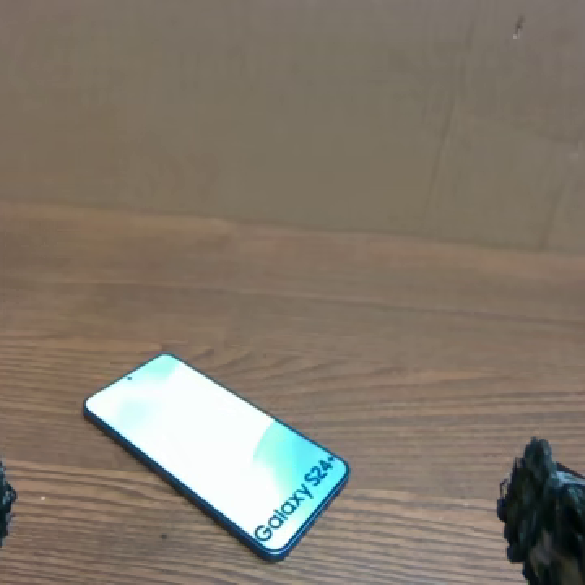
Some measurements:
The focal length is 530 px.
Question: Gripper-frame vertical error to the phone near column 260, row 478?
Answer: down: 0.15 m

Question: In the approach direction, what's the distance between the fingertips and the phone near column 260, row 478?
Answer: 0.14 m

